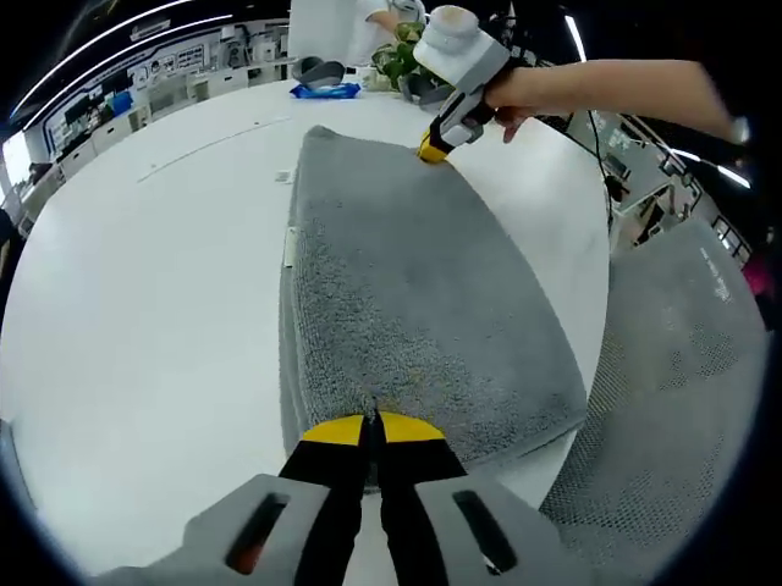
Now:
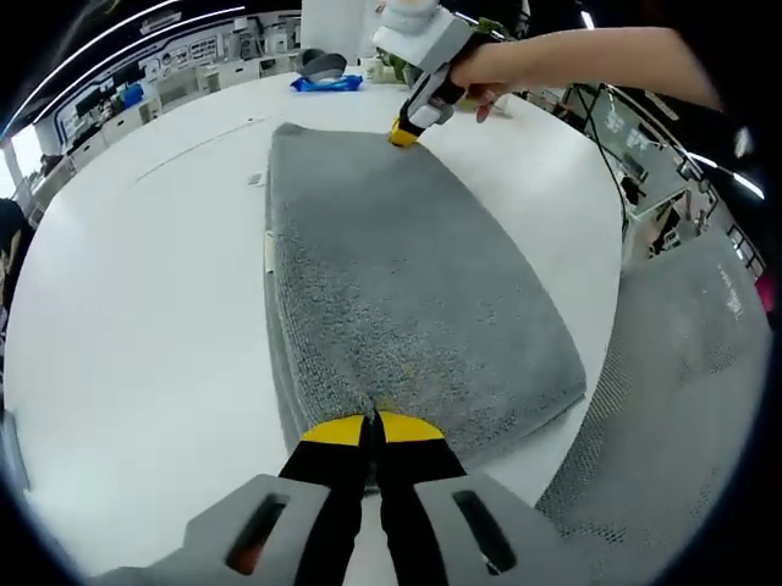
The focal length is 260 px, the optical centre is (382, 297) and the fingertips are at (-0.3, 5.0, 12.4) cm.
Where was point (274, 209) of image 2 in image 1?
[299, 206]
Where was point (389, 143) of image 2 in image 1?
[417, 157]
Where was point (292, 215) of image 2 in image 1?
[317, 214]
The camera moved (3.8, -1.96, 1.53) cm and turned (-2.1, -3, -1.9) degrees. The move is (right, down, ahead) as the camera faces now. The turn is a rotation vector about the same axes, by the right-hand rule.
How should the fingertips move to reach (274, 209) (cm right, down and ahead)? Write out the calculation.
In image 1: (299, 206)
Lens distortion: too large to triangulate
Depth by eye ≈ 17.8 cm
Right of the camera ≈ -8.2 cm
Down from the camera ≈ -6.7 cm
From the fingertips = (right, down, depth) - fingertips = (-8.2, -6.7, 17.8) - (-0.3, 5.0, 12.4) = (-7.9, -11.7, 5.4) cm
Between the fingers? no
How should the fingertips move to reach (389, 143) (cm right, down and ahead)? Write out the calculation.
In image 1: (417, 157)
Lens distortion: too large to triangulate
Depth by eye ≈ 26.3 cm
Right of the camera ≈ 0.8 cm
Down from the camera ≈ -17.8 cm
From the fingertips = (right, down, depth) - fingertips = (0.8, -17.8, 26.3) - (-0.3, 5.0, 12.4) = (1.1, -22.8, 13.9) cm
Between the fingers? no
